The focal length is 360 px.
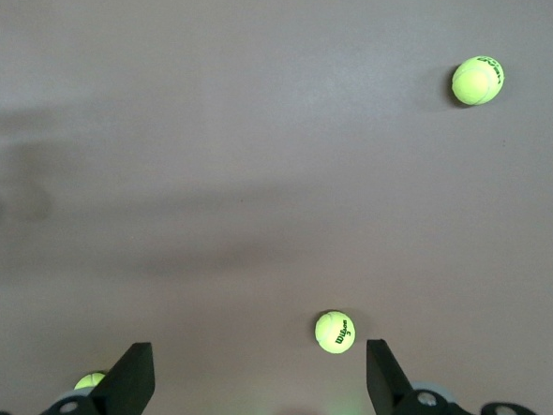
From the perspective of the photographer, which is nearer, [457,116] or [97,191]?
[457,116]

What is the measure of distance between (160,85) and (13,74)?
23.6 centimetres

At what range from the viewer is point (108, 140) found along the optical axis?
0.599 meters

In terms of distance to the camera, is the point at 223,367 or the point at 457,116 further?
the point at 223,367

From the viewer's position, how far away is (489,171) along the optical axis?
57.7 cm

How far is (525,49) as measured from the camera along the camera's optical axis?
0.536 metres

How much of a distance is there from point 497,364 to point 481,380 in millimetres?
42

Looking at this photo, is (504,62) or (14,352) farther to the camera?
(14,352)

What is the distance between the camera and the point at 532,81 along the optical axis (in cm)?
54.5

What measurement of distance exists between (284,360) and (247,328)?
0.094m

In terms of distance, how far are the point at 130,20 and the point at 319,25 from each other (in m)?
0.286

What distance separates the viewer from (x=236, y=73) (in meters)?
0.567

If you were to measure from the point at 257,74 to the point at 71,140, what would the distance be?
0.323 m

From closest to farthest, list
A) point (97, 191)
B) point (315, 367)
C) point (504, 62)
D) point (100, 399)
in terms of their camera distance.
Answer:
point (100, 399) → point (504, 62) → point (97, 191) → point (315, 367)

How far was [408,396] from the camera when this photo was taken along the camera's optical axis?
106 millimetres

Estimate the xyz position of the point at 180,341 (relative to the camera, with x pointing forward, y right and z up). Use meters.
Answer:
(0.672, -0.179, -0.250)

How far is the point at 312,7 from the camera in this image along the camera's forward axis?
0.541 metres

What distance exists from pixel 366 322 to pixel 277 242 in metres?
0.219

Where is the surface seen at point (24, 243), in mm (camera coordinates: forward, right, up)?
(644, -445, -63)

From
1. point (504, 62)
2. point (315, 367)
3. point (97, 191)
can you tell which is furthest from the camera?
point (315, 367)

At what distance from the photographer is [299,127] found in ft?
1.900

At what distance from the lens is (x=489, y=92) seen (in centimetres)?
50.3

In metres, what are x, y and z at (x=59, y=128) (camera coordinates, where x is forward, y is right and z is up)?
(0.598, -0.355, 0.129)
